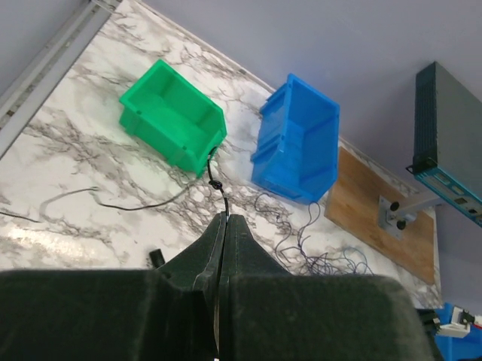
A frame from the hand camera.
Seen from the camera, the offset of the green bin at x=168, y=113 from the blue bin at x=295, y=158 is 0.273 m to the left, 0.075 m up and 0.146 m back.
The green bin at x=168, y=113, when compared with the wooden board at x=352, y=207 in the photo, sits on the left.
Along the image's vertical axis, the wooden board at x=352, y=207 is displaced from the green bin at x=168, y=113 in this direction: down.
